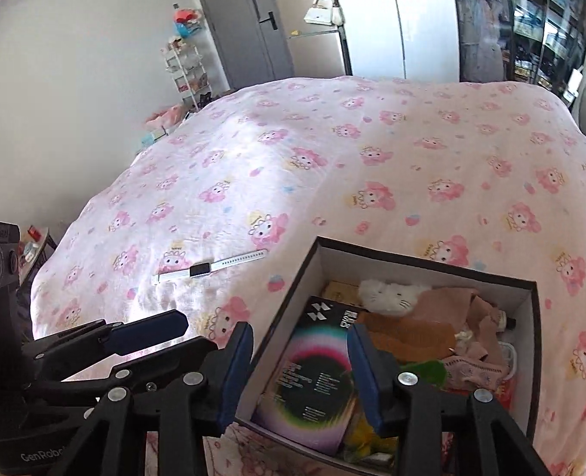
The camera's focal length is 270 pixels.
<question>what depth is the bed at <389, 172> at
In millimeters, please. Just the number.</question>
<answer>543</answer>
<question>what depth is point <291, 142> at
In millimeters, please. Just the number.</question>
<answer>645</answer>
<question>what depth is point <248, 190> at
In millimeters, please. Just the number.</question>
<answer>577</answer>
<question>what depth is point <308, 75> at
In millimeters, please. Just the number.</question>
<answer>1841</answer>
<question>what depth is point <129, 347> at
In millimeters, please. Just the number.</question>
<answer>134</answer>
